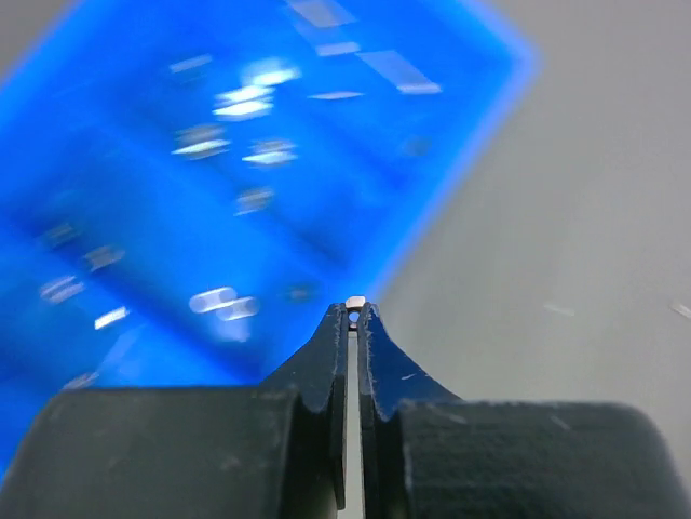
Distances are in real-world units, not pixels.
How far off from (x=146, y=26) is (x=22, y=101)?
83mm

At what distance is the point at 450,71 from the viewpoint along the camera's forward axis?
28.6cm

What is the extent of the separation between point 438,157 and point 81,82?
197mm

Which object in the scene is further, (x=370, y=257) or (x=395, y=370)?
(x=370, y=257)

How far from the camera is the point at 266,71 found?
0.299m

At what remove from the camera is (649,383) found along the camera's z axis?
1.169ft

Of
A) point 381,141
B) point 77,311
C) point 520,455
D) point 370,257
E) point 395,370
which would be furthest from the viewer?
point 381,141

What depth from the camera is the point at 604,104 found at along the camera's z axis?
0.362 meters

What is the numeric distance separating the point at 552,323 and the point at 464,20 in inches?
9.26

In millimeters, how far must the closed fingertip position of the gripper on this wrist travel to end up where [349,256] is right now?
155

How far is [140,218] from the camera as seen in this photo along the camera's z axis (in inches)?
10.95

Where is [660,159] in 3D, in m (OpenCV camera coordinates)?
(0.275, -0.090, 0.371)

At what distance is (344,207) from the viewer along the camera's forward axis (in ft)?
1.001

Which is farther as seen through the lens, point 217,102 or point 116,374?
point 217,102

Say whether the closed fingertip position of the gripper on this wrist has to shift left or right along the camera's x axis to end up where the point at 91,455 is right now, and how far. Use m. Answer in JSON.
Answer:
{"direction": "left", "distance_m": 0.020}

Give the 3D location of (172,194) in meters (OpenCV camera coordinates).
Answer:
(-0.120, -0.045, 0.283)

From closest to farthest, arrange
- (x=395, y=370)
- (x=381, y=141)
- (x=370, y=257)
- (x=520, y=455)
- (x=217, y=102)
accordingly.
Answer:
(x=520, y=455)
(x=395, y=370)
(x=370, y=257)
(x=217, y=102)
(x=381, y=141)

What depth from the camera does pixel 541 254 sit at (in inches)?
13.46

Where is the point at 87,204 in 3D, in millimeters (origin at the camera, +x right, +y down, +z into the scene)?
(-171, -36, 272)

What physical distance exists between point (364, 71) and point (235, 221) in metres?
0.146

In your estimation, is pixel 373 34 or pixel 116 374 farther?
pixel 373 34

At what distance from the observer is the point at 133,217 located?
10.91 inches

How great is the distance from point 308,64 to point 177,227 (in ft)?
0.490

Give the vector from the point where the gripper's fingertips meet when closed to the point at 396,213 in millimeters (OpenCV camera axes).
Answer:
(24, -45, 84)

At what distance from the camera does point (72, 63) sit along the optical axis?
8.15 inches

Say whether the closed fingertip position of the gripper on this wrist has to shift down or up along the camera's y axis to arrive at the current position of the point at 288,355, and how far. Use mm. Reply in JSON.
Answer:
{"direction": "down", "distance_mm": 46}

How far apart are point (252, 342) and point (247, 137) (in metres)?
0.141
